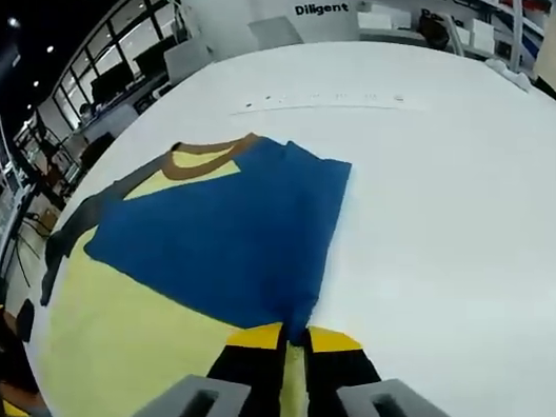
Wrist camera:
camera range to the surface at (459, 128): 19.5 cm.
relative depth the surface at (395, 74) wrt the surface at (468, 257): 22.1 cm.
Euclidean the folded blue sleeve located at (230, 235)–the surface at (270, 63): 55.6 cm.
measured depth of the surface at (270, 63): 52.3 cm.
